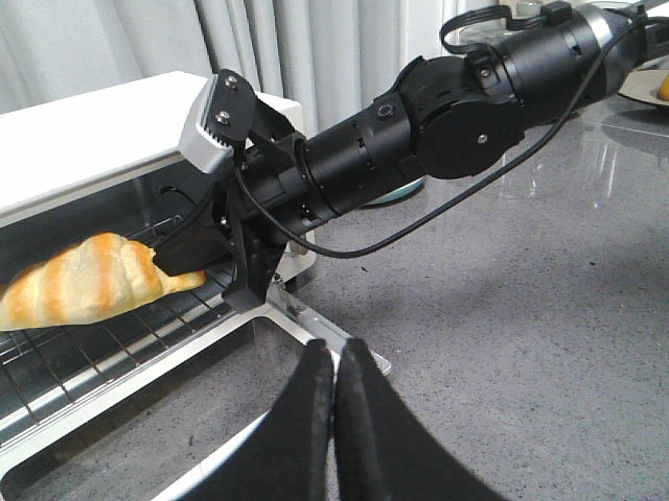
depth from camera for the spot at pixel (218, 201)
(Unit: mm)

About 329 mm from the camera.

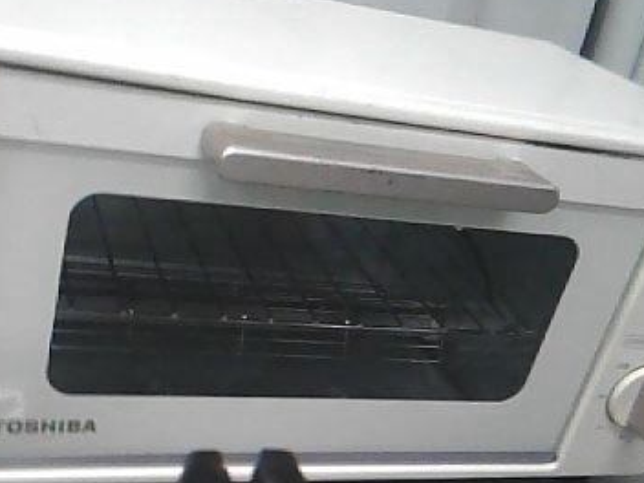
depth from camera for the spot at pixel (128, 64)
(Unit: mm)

About 299 mm from the camera.

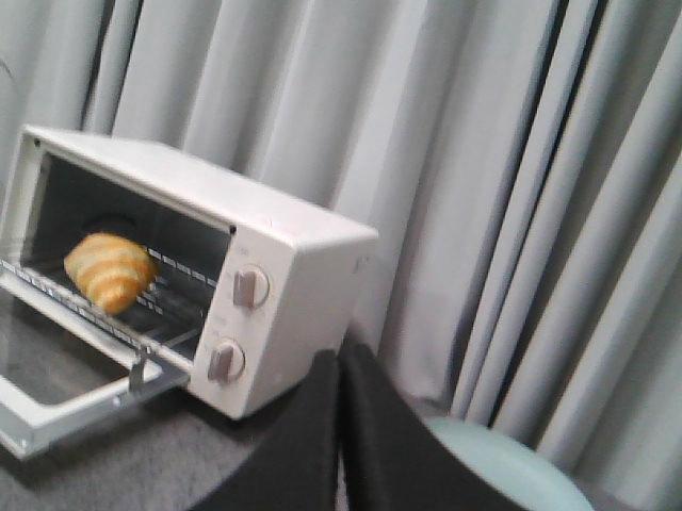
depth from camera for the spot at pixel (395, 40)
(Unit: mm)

About 678 mm from the camera.

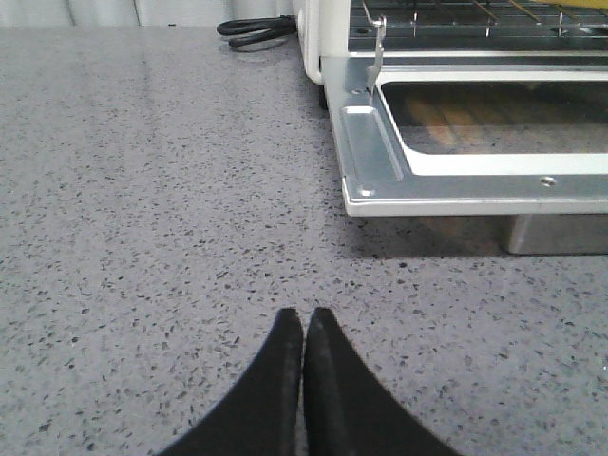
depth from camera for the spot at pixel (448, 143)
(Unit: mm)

About 297 mm from the camera.

